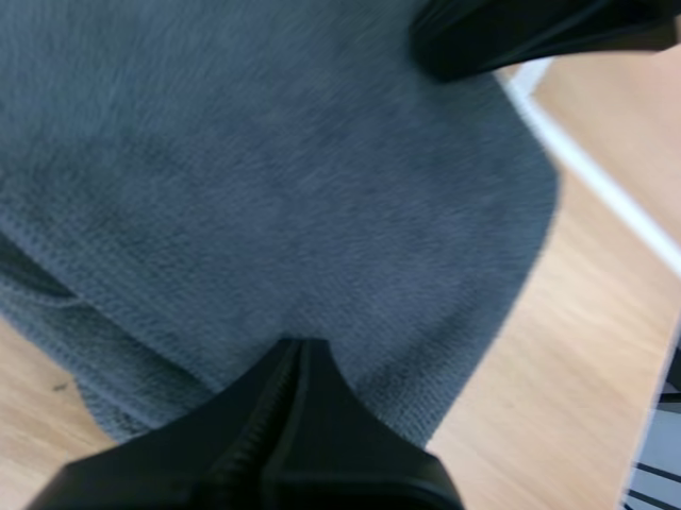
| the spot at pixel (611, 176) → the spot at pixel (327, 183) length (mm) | 161 |
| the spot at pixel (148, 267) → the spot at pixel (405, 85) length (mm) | 113 |
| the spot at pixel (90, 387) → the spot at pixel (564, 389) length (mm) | 180 |
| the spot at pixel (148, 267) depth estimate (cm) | 10.7 |
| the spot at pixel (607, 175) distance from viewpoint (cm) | 21.0 |
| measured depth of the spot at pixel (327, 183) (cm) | 14.0 |
